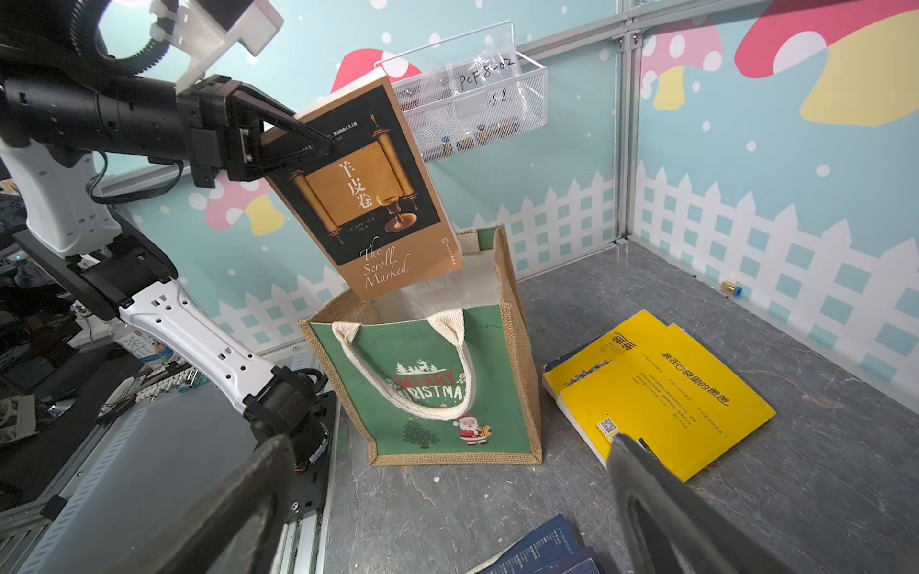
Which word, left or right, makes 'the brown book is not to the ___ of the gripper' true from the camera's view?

Right

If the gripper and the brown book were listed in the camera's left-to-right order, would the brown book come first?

Yes

